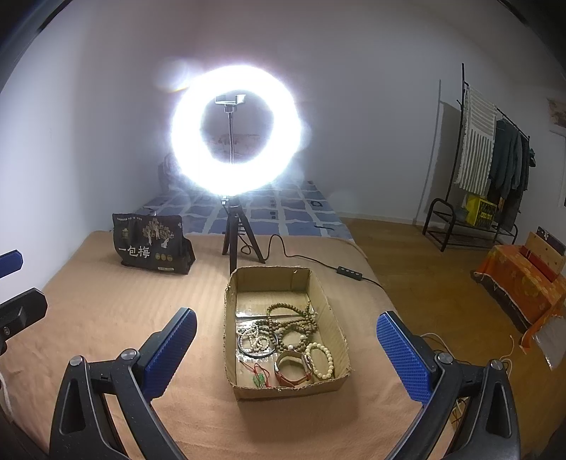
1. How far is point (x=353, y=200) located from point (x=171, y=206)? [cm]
145.7 centimeters
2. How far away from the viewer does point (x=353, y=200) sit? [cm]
181.3 centimeters
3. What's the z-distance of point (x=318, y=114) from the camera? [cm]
143.8 centimeters
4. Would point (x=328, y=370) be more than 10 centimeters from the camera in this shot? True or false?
true
